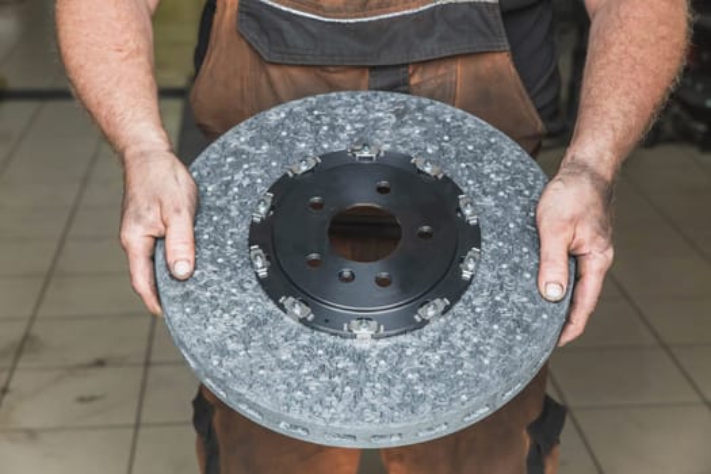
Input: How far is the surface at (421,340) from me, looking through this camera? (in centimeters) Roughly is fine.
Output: I'd say 131 cm.
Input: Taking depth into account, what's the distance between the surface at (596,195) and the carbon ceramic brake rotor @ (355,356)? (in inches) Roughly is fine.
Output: Best guess: 12 in.
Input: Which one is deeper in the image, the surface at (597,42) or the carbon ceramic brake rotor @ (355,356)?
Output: I think the surface at (597,42).
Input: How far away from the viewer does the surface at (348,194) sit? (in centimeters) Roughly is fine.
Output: The depth is 142 cm.
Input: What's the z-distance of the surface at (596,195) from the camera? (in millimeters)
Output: 1414 mm.
